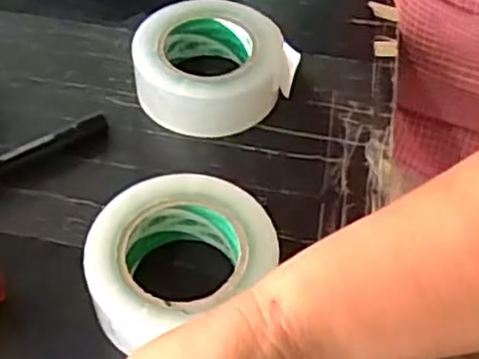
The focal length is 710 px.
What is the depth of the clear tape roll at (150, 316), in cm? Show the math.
Endpoints: (91, 301), (262, 206)
Real size ≈ 13.2 cm
Size in pixels = sqrt((262 - 91)^2 + (301 - 206)^2) = 196 px
Depth = focal length * real size / size in pixels = 710 * 13.2 / 196 = 47.8 cm
